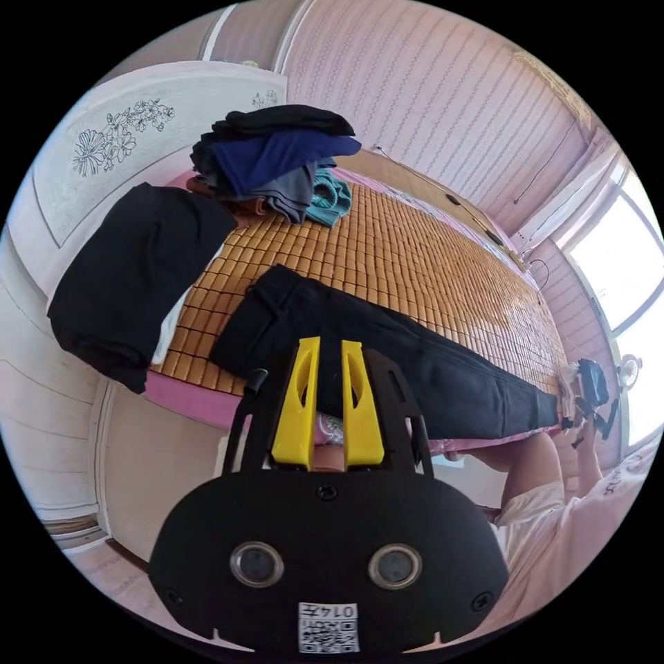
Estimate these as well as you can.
distance from camera to the point at (496, 233) = 40.7 inches
the point at (218, 225) z distance from camera = 9.6 inches
d(the point at (433, 344), the point at (376, 321)) = 4.9 inches
camera range to the point at (454, 226) = 29.2 inches
line length the point at (496, 233) to the point at (218, 225) = 68.1 inches
the point at (286, 198)–the point at (326, 282) distance = 8.2 inches
depth reading for the point at (326, 282) = 14.1 inches
the point at (376, 321) camera distance = 12.7 inches
